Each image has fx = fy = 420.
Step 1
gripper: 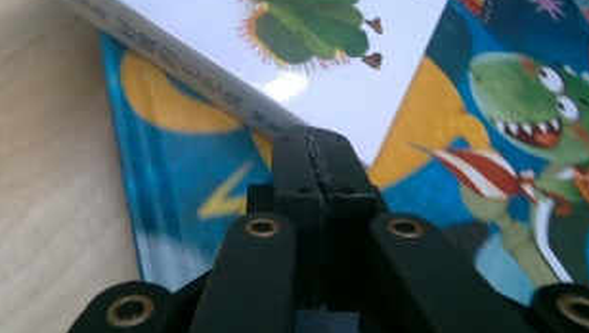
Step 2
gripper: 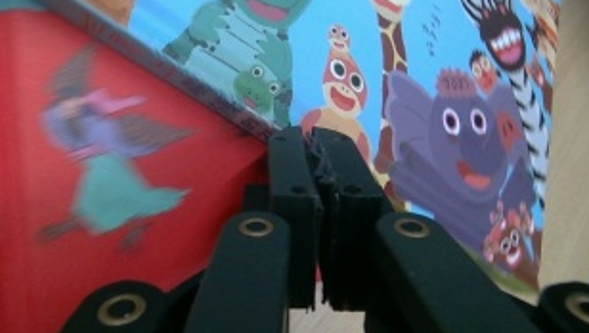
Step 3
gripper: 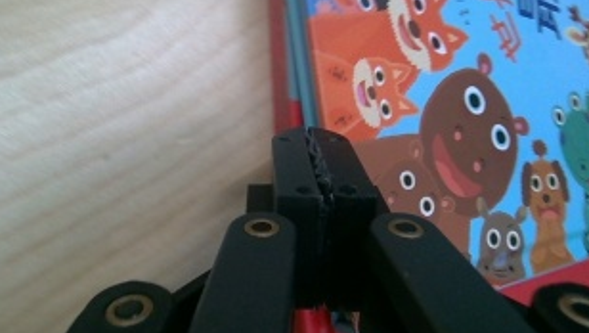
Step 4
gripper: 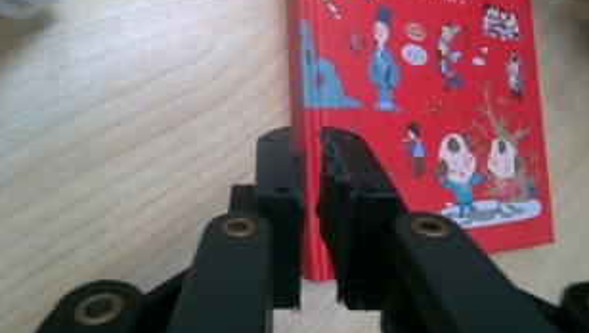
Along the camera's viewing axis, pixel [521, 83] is twenty-five centimetres out.
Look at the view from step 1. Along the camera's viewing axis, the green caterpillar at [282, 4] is ten centimetres out.
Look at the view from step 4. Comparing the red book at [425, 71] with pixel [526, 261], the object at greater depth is pixel [526, 261].
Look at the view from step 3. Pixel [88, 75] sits ten centimetres from the camera.
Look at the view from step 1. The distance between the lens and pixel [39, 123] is twelve centimetres.
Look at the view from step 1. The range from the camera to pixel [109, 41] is eleven centimetres.
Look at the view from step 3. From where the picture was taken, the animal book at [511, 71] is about eighteen centimetres away.
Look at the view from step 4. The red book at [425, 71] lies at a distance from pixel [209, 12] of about eleven centimetres.
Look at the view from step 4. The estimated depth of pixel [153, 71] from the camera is fifteen centimetres.
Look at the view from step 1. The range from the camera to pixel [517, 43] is eighteen centimetres.
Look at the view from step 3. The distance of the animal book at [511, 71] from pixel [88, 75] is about sixteen centimetres.
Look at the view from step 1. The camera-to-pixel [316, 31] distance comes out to eleven centimetres.
